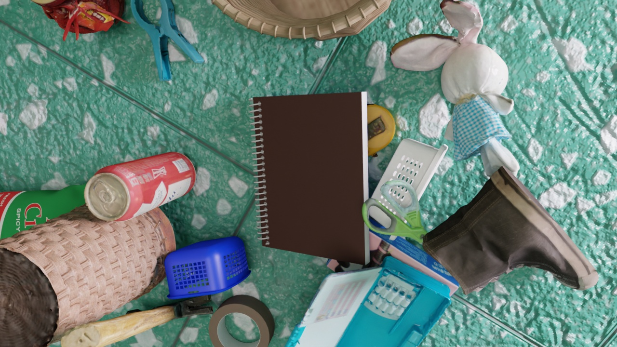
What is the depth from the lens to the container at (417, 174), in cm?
55.7
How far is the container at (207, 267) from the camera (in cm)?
60.8
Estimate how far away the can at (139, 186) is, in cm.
57.0
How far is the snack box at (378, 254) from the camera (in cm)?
58.9
